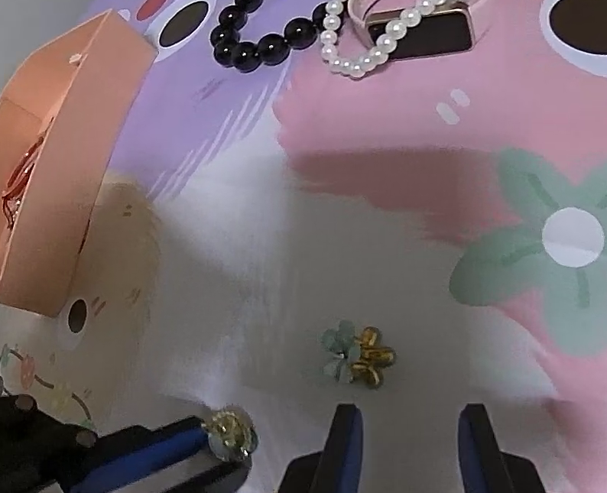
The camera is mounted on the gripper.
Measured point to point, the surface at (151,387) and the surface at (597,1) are 0.257 m apart.
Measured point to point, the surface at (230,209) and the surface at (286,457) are 0.103 m apart.
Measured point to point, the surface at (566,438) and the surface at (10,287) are 0.249 m apart.
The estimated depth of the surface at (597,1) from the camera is 0.156 m.
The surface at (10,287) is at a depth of 0.205 m.
